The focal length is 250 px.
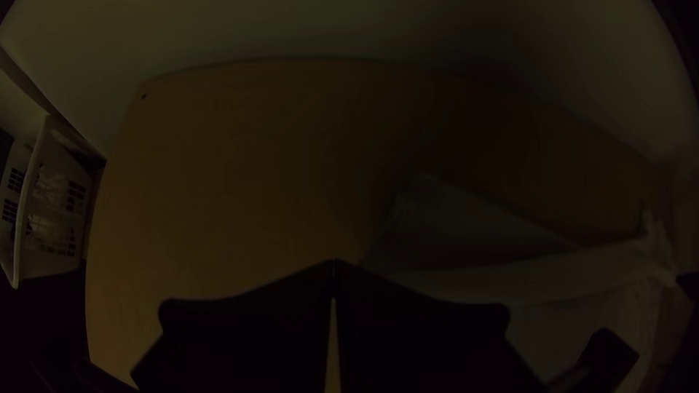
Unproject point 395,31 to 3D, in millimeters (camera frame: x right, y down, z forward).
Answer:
(58, -158, 194)

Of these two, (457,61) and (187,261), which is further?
(457,61)

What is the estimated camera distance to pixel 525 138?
0.186 metres

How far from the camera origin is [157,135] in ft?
0.637

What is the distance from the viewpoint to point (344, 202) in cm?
17.1

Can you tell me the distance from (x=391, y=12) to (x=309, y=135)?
136mm

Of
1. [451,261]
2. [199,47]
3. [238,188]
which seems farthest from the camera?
[199,47]

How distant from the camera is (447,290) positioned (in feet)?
0.444

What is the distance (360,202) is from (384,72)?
0.415 ft

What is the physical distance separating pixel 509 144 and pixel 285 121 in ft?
0.646

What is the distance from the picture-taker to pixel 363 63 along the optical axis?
20.9 centimetres

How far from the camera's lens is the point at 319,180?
17.7 centimetres

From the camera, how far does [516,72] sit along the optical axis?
20.3cm

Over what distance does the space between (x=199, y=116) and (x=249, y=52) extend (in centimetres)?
9.1

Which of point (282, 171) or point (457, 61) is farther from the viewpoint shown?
point (457, 61)

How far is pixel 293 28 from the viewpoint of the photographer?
198mm

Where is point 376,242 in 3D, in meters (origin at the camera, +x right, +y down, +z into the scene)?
(0.027, 0.028, 0.158)
